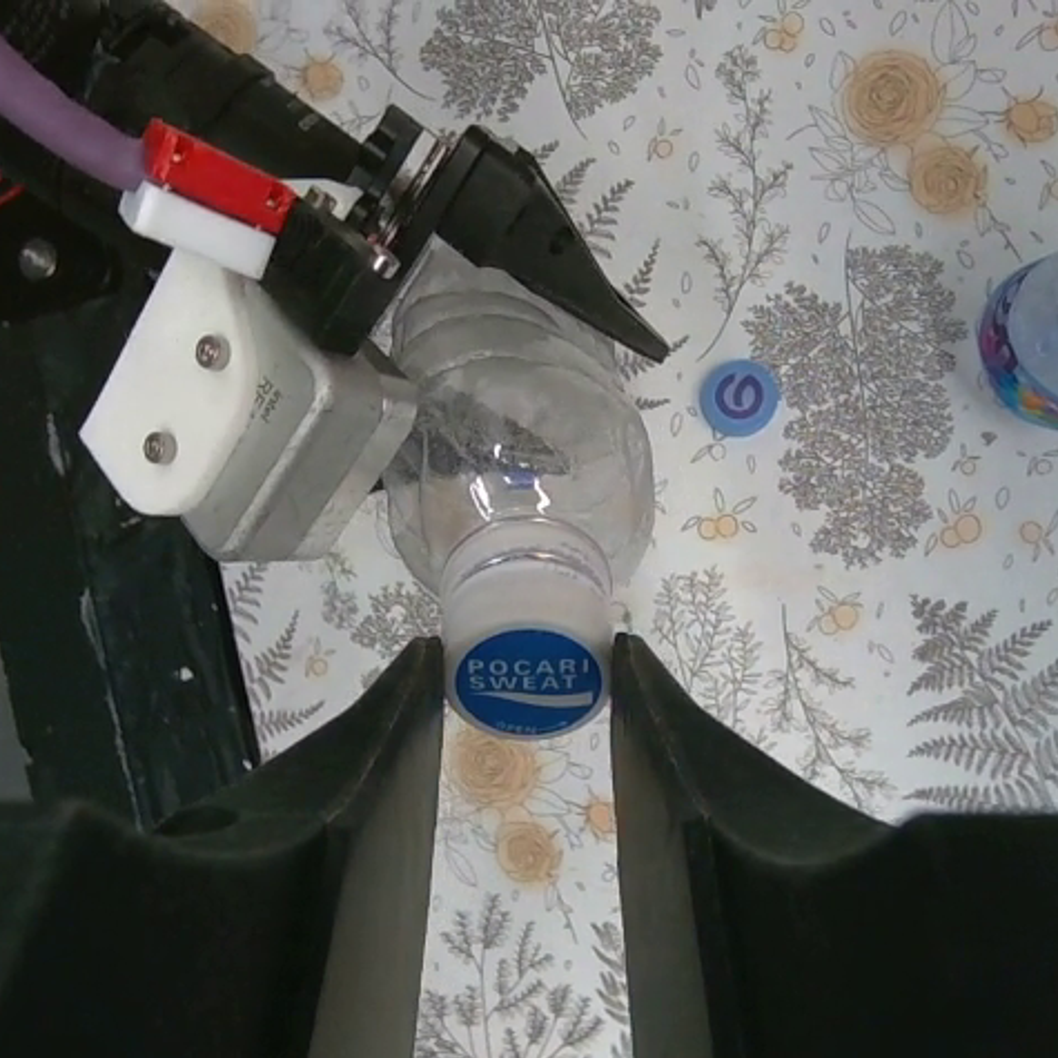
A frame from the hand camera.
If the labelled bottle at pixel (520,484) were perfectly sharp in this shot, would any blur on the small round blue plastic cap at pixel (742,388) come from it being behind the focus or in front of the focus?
Behind the focus.

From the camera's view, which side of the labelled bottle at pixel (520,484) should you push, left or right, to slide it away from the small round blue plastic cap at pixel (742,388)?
Right.

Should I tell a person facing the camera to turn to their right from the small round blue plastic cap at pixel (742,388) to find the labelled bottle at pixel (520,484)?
Yes.

